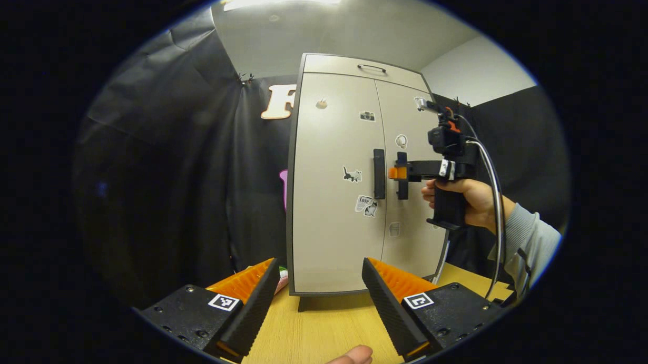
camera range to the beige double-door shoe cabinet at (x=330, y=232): 0.42 m
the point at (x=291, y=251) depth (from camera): 0.40 m
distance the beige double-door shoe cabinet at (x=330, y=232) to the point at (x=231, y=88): 0.99 m
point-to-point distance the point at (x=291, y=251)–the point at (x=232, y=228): 0.58 m
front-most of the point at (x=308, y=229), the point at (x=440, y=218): The point at (x=440, y=218)
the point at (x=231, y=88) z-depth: 0.72 m
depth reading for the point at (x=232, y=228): 0.80 m
